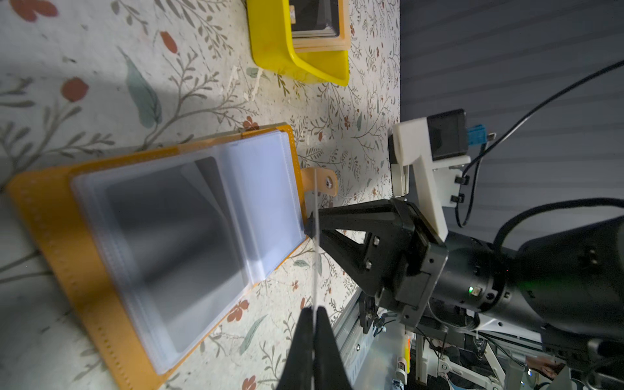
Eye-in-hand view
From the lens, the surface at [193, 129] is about 126 mm away.
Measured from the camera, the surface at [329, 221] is 195 mm away.
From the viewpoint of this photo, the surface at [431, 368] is 1097 mm away.
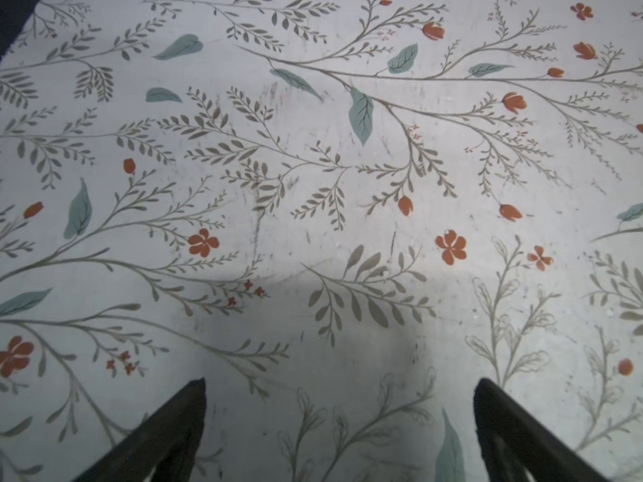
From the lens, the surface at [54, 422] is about 120 mm away.
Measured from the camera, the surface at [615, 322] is 121 mm away.
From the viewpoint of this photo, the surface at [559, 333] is 121 mm away.
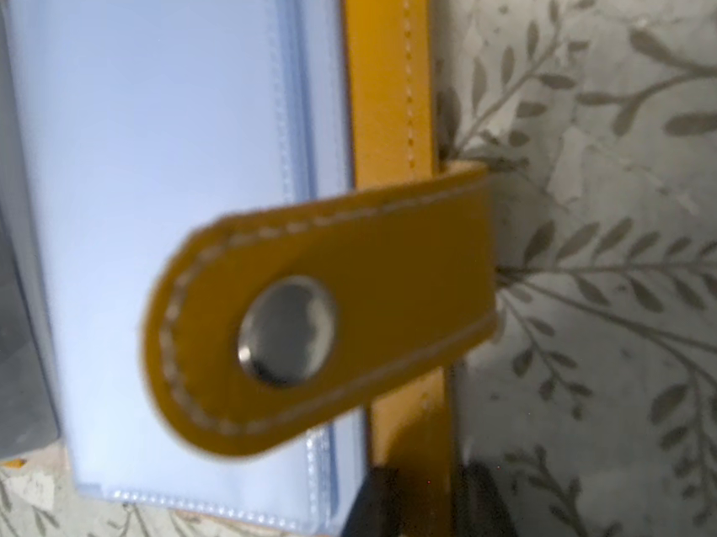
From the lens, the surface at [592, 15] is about 71 mm away.
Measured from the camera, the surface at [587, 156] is 77 mm away.
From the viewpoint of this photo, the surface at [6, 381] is 130 mm away.
